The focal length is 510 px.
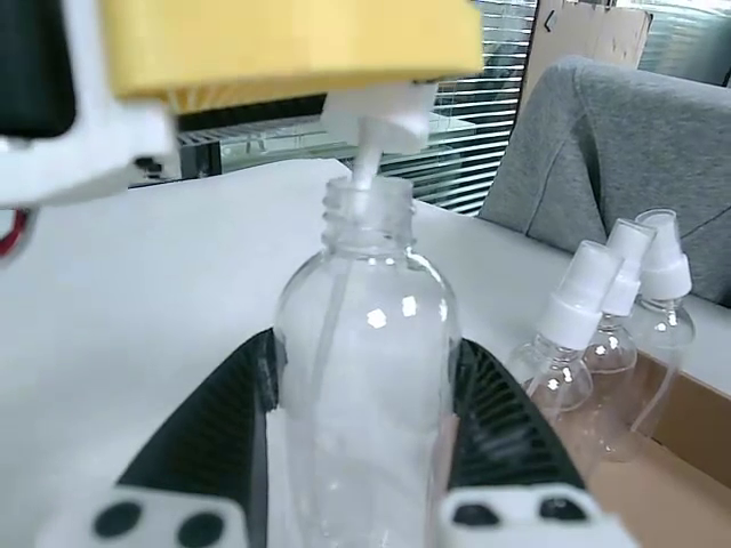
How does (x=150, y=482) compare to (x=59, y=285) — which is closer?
(x=150, y=482)

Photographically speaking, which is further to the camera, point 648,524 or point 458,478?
point 648,524

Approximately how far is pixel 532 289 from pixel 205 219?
0.34 metres

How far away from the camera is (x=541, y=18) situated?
0.91 metres

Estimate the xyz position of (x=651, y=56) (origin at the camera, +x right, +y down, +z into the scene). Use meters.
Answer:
(0.734, -0.584, 1.382)

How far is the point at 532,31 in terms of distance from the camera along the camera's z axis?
929mm

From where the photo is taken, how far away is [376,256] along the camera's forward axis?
0.12 m

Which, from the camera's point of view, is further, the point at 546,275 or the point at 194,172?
the point at 194,172

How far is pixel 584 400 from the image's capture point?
0.23m

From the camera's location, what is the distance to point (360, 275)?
0.385 feet

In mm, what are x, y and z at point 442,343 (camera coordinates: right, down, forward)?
(16, 16, 123)

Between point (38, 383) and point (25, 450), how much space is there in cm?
5.5

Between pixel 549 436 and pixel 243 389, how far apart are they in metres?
0.06

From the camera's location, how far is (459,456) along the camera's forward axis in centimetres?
9.1

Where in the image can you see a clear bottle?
(366, 344)

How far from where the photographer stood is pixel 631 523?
27.2cm

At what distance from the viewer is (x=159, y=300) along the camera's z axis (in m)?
0.41

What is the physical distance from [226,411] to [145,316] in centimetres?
32.3
